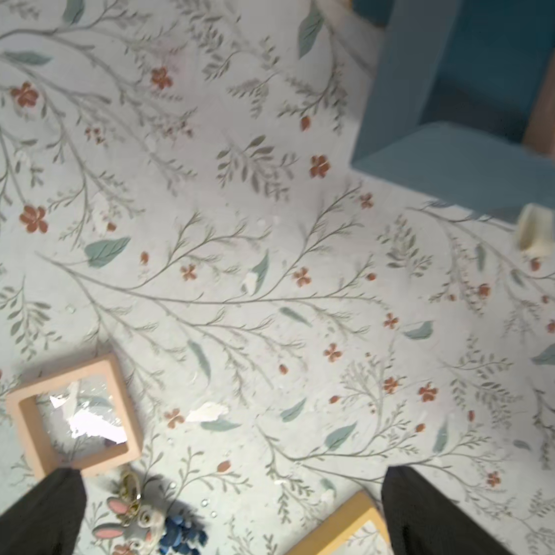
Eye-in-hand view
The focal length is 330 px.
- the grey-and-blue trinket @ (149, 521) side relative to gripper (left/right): Left
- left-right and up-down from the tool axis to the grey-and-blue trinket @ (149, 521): 62 millimetres to the left / 141 millimetres down
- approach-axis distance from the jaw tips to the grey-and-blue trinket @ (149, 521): 75 millimetres
